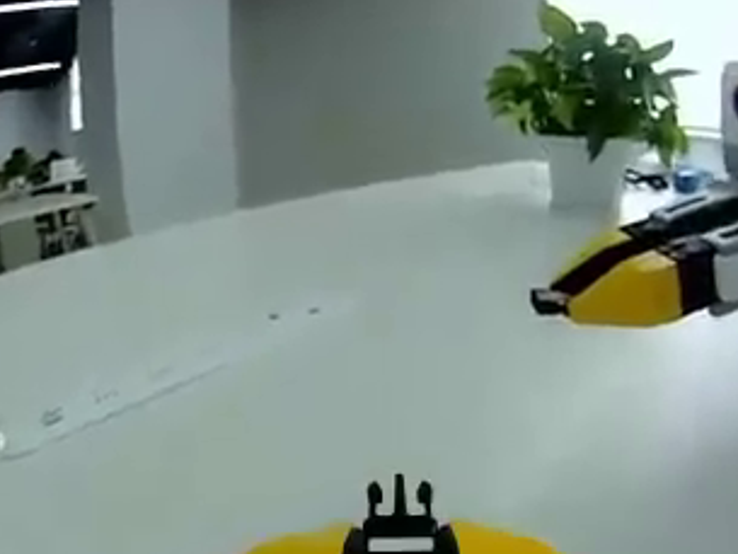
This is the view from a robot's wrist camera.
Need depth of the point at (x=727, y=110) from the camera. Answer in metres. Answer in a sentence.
Looking through the camera, the point at (x=727, y=110) is about 0.22 m away.
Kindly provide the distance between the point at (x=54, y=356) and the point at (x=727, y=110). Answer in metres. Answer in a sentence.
The vector from the point at (x=54, y=356) to the point at (x=727, y=110) has a length of 0.48 m.
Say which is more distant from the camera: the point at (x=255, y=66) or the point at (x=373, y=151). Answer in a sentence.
Between the point at (x=255, y=66) and the point at (x=373, y=151), the more distant from the lens is the point at (x=255, y=66).
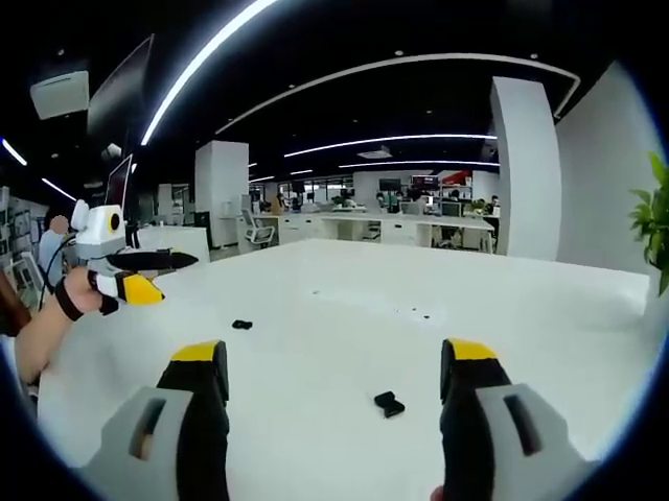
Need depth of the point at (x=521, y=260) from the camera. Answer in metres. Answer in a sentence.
Looking through the camera, the point at (x=521, y=260) is about 0.64 m away.
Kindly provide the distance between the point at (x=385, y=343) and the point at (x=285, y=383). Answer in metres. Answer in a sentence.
The vector from the point at (x=385, y=343) to the point at (x=285, y=383) has a length of 0.14 m.
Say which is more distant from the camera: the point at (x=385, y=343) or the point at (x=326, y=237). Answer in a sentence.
Between the point at (x=385, y=343) and the point at (x=326, y=237), the more distant from the lens is the point at (x=326, y=237).
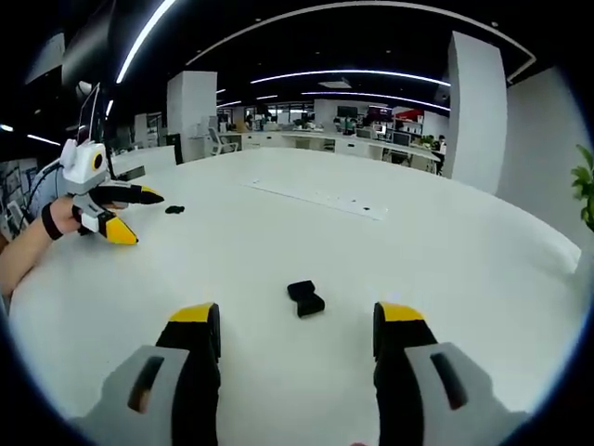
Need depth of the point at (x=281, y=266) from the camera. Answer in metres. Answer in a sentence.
Looking through the camera, the point at (x=281, y=266) is about 0.19 m away.
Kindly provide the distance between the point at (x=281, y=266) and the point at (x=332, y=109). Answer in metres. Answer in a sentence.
The vector from the point at (x=281, y=266) to the point at (x=332, y=109) has a length of 5.14 m.
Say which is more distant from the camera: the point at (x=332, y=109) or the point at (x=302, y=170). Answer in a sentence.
Between the point at (x=332, y=109) and the point at (x=302, y=170), the more distant from the lens is the point at (x=332, y=109).
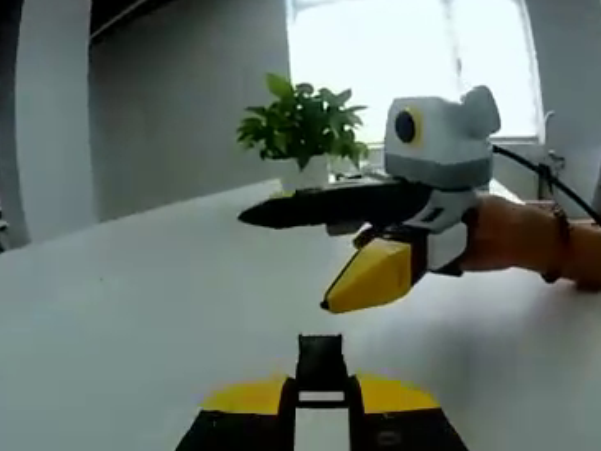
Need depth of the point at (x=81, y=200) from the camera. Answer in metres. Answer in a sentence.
Looking through the camera, the point at (x=81, y=200) is about 2.08 m away.
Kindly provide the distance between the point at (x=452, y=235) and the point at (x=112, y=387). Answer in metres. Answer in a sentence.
The vector from the point at (x=452, y=235) to the point at (x=112, y=387) has a length of 0.23 m.
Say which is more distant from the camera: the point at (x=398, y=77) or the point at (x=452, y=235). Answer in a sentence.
Between the point at (x=398, y=77) and the point at (x=452, y=235), the more distant from the lens is the point at (x=398, y=77).
